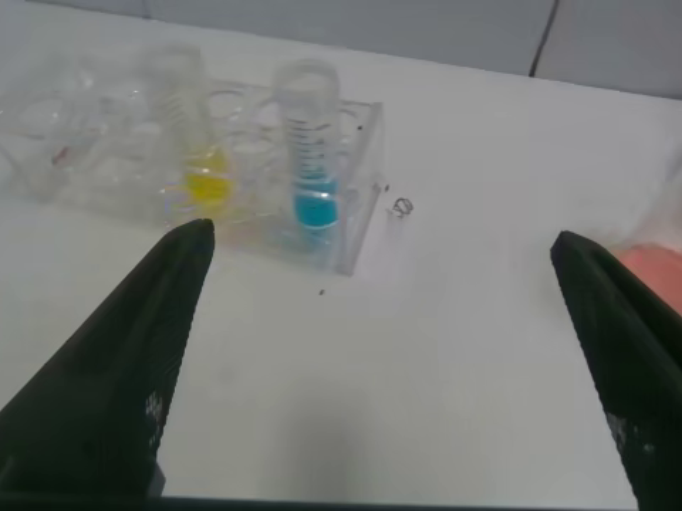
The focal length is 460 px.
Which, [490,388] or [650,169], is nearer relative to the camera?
[490,388]

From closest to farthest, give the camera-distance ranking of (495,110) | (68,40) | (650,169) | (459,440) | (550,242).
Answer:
(459,440)
(550,242)
(650,169)
(495,110)
(68,40)

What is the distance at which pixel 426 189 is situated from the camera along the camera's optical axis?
1.133ft

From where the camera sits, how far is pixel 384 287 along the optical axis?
29.5 centimetres

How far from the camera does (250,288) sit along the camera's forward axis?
29.4 centimetres

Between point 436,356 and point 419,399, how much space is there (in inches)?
1.10

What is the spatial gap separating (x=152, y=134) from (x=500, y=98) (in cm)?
29.5

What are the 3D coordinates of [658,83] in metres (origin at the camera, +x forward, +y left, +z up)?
(0.392, -0.273, 0.148)

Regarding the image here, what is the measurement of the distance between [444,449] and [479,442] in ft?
0.064

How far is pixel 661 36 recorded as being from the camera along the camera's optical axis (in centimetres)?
36.5

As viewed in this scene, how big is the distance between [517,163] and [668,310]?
29.4 cm

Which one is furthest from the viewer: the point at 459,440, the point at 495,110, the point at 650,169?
the point at 495,110

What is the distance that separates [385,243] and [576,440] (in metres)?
0.161

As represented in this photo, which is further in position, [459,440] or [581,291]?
[459,440]

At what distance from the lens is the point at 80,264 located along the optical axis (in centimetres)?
30.5

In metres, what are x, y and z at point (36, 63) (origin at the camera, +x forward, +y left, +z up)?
(0.441, 0.292, 0.184)

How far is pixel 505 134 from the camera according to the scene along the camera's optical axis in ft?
1.247

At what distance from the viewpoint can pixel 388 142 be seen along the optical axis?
14.70 inches

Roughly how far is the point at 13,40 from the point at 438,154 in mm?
441

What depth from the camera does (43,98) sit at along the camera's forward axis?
0.408m

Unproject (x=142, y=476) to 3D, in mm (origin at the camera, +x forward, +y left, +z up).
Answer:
(78, 34, -38)

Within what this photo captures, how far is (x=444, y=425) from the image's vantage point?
24.4 cm

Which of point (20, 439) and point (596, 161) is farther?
point (596, 161)
